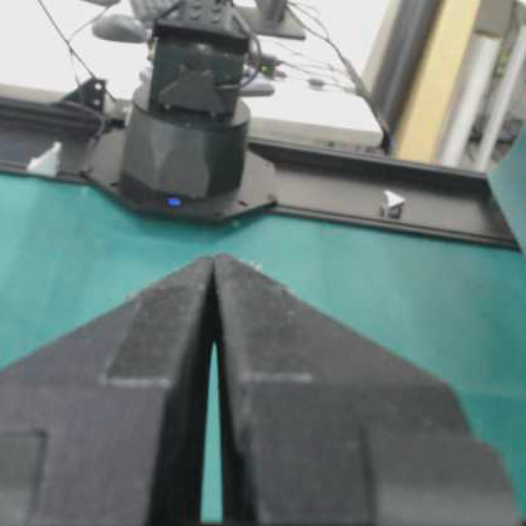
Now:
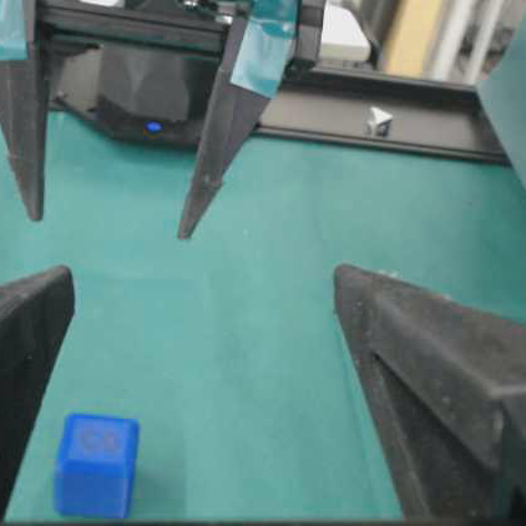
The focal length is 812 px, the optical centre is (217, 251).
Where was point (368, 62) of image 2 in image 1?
[380, 148]
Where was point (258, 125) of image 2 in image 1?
[275, 203]
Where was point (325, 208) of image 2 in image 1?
[339, 287]
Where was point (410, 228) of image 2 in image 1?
[422, 309]
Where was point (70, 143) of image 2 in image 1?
[92, 217]
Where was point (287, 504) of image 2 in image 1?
out of view
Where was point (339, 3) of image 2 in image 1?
[353, 90]
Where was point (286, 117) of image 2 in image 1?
[302, 198]
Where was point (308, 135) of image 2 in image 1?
[323, 215]
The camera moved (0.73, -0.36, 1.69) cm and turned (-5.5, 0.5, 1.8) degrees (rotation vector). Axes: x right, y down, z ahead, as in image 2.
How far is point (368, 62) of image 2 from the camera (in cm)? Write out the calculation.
In image 1: (380, 148)
Lens distortion: small
With the camera's turn undone = (380, 148) rotated by (5.5, -0.5, -1.8) degrees = (371, 63)
Parallax in x = 371 − 368 = 3 px, too small to triangulate
Depth by eye ≈ 102.7 cm
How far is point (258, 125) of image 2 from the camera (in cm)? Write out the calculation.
In image 1: (275, 203)
Lens distortion: small
With the camera's turn undone = (275, 203) rotated by (5.5, -0.5, -1.8) degrees = (266, 122)
Parallax in x = 266 − 258 = 8 px, too small to triangulate
Depth by eye ≈ 76.6 cm
